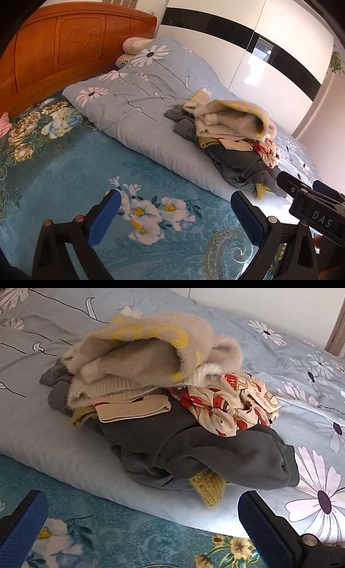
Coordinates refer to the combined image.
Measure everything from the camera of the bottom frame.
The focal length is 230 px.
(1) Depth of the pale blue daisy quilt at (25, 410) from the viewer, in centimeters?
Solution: 38.0 cm
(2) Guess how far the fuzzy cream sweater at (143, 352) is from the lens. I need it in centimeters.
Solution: 30.6 cm
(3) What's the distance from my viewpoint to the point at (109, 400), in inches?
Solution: 12.8 in
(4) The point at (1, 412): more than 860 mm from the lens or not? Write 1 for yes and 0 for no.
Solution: 0
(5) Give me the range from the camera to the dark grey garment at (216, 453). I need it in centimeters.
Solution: 28.5 cm
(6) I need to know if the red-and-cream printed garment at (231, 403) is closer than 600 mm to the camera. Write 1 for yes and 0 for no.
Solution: 1
